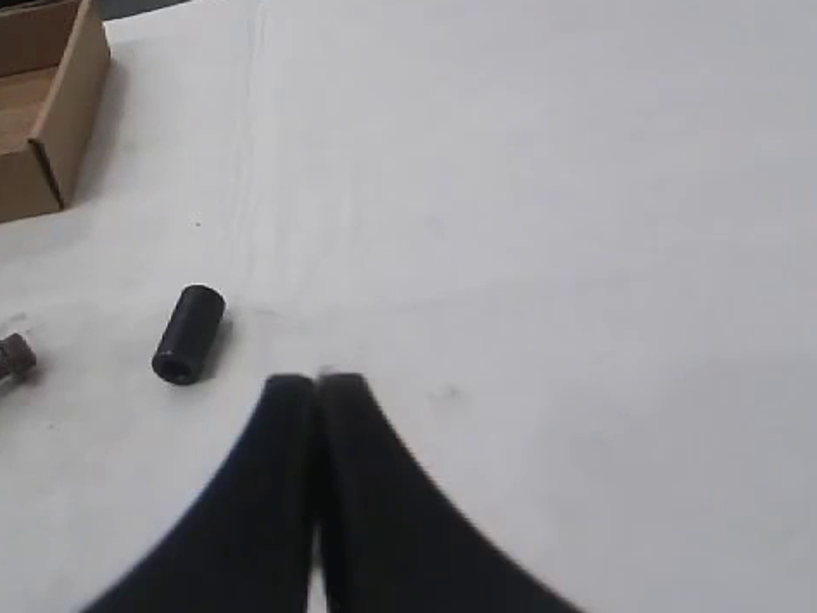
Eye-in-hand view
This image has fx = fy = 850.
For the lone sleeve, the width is 2.0 centimeters.
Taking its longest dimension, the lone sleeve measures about 3.8 centimeters.
